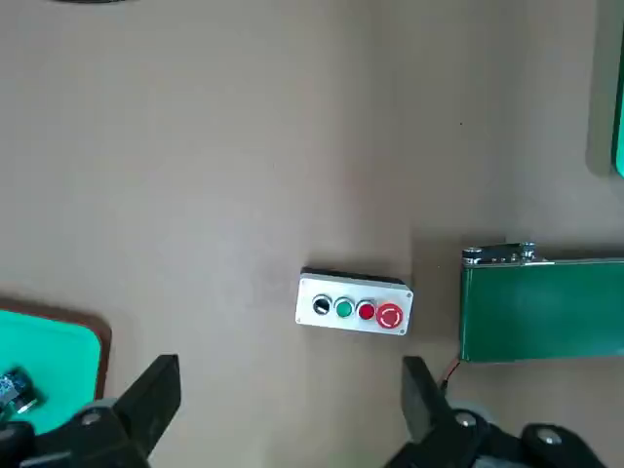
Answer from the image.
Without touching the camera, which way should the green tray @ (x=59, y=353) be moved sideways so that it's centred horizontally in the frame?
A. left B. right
B
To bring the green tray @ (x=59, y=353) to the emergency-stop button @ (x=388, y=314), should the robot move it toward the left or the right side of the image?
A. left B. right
B
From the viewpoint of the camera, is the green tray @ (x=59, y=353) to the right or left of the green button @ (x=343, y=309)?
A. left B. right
A
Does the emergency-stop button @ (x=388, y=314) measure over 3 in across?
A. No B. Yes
A
